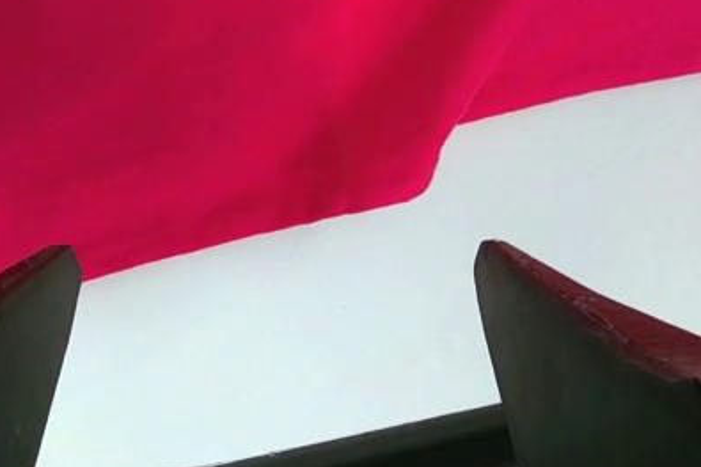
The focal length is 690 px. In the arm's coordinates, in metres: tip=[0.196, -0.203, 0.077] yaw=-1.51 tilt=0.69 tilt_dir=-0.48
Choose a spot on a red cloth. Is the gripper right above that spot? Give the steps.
Red cloth: at (139, 4)
Spot straight below the gripper: (189, 176)
Offset right in the image ≈ -0.012 m
Offset up in the image ≈ 0.051 m
Image right, in the arm's axes = (cos(yaw), sin(yaw)) = (cos(-1.51), sin(-1.51)) = (0.061, -0.998)
Image up, in the arm's axes = (-sin(yaw), cos(yaw)) = (0.998, 0.061)
Move = offset right × image right + offset up × image up = -0.012 × (0.061, -0.998) + 0.051 × (0.998, 0.061) = (0.050, 0.015) m
Target = tip + move = (0.196, -0.203) + (0.050, 0.015) = (0.246, -0.188) m
Distance to move = √(0.050² + 0.015²) = 0.052 m
Lined up (within 0.02 m)? 0.052 ≥ 0.02, so no
